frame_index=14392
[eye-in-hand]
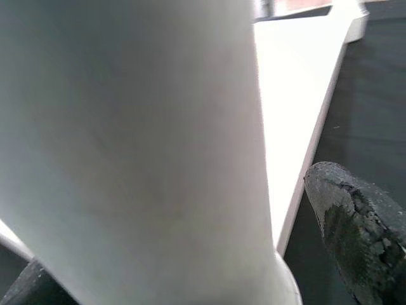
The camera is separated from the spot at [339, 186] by 7 cm.
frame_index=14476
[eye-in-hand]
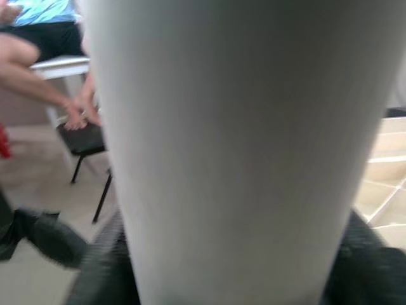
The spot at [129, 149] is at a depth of 5 cm.
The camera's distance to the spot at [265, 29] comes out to 4 cm.
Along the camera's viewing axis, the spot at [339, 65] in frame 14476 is 4 cm out.
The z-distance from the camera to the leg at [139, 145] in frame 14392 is 5 cm.
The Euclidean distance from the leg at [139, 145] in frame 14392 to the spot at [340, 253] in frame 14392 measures 7 cm.
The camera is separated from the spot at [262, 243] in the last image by 5 cm.
